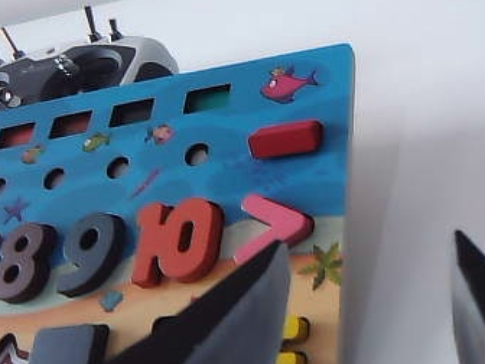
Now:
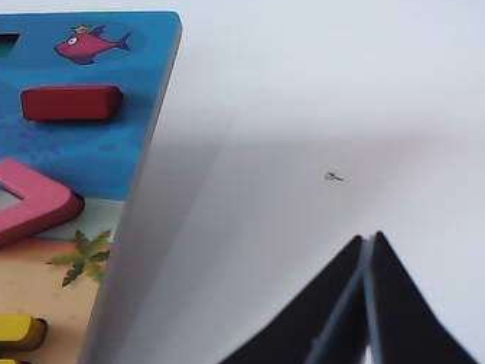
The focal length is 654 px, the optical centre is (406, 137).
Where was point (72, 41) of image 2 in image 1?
[272, 83]
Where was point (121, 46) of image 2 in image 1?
[311, 83]
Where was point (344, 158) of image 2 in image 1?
out of view
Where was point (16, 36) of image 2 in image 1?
[228, 86]
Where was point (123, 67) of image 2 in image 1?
[316, 101]
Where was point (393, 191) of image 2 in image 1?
out of view
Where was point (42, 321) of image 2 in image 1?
[304, 319]
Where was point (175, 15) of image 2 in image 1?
[348, 46]
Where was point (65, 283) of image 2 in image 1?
[314, 288]
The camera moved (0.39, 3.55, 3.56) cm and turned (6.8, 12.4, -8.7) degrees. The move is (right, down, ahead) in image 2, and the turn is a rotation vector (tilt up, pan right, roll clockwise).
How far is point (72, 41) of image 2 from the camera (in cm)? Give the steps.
Same point in image 1: (272, 83)
Lens distortion: small
With the camera's turn undone = (272, 83) rotated by (-6.8, -12.4, 8.7) degrees = (121, 128)
Disparity in y = 128 − 41 = 87 px
Pixels from centre = 128 − 137 = -9 px
Depth = (focal length × move down − pixels from centre × move ahead) / disparity = (654 × 3.55 − (-9) × 3.56) / 87 = (2321.7 − (-32.04)) / 87 = 2353.74 / 87 = 27.1 cm
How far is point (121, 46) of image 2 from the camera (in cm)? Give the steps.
Same point in image 1: (311, 83)
Lens distortion: small
With the camera's turn undone = (311, 83) rotated by (-6.8, -12.4, 8.7) degrees = (164, 134)
Disparity in y = 134 − 46 = 88 px
Pixels from centre = 134 − 137 = -3 px
Depth = (focal length × move down − pixels from centre × move ahead) / disparity = (654 × 3.55 − (-3) × 3.56) / 88 = (2321.7 − (-10.68)) / 88 = 2332.38 / 88 = 26.5 cm
